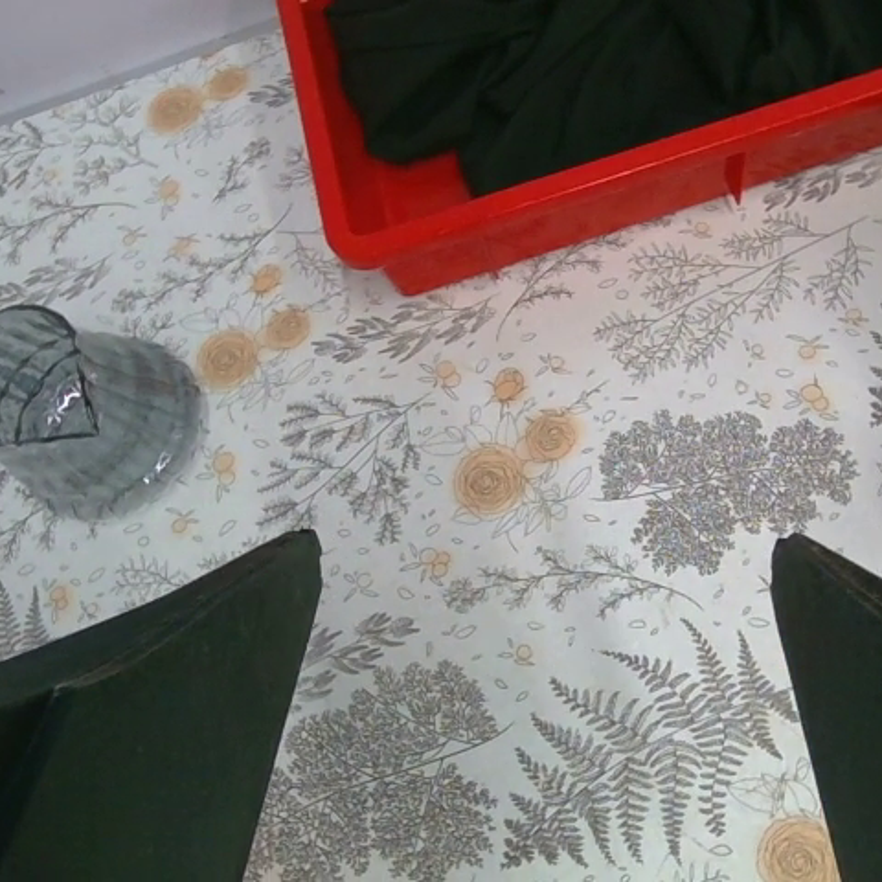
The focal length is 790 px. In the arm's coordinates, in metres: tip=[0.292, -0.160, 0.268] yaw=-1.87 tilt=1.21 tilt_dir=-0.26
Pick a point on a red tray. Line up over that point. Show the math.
Red tray: pixel (432, 243)
Going straight down, the gripper lands at: (615, 657)
Error right in the picture ≈ -0.083 m
Error up in the picture ≈ 0.197 m
Picture right, in the arm's axes = (cos(yaw), sin(yaw)) = (cos(-1.87), sin(-1.87)) = (-0.295, -0.956)
Picture up, in the arm's axes = (-sin(yaw), cos(yaw)) = (0.956, -0.295)
Move = error right × picture right + error up × picture up = -0.083 × (-0.295, -0.956) + 0.197 × (0.956, -0.295) = (0.213, 0.021) m
Target = tip + move = (0.292, -0.160) + (0.213, 0.021) = (0.505, -0.139) m
Distance to move = √(0.213² + 0.021²) = 0.214 m
Lined up before moving (within 0.02 m)? 0.214 ≥ 0.02, so no
